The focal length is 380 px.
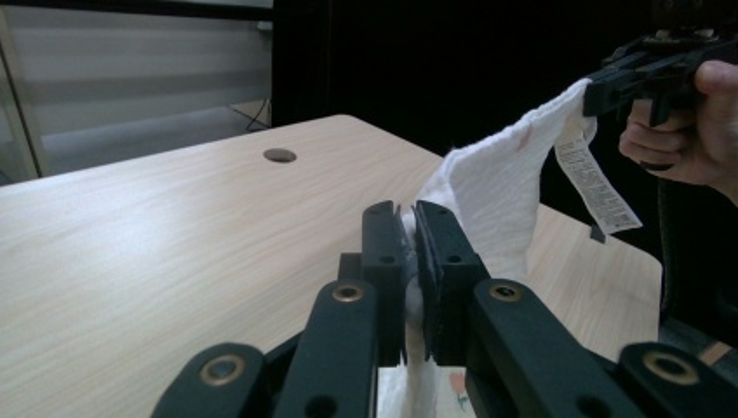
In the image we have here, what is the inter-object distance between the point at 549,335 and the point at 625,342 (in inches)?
15.92

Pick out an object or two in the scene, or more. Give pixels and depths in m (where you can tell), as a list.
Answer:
- white label [597,185]: 0.280 m
- cloth [488,195]

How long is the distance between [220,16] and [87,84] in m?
0.501

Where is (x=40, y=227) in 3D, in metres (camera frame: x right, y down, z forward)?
(-0.309, 0.017, 0.352)

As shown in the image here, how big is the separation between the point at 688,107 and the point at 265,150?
494 millimetres

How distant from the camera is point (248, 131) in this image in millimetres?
2064

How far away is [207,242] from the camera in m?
0.379

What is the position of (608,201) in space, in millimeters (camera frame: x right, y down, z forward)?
(179, -6, 281)

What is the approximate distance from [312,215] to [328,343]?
400mm

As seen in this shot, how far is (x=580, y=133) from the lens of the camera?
0.893ft

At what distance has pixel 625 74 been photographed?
0.256 meters

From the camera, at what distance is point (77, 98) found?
1.262 meters

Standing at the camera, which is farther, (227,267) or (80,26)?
(80,26)

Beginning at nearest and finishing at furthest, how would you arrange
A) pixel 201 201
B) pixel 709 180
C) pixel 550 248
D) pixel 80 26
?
pixel 709 180
pixel 201 201
pixel 550 248
pixel 80 26

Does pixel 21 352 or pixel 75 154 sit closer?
pixel 21 352

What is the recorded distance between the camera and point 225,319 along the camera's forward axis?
0.307 m

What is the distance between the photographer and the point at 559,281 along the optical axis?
17.31 inches

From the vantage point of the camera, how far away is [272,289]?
1.129 ft
